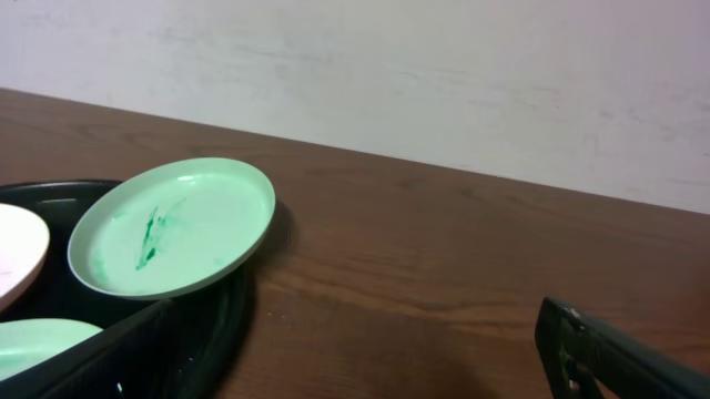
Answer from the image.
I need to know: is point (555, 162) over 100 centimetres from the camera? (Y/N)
N
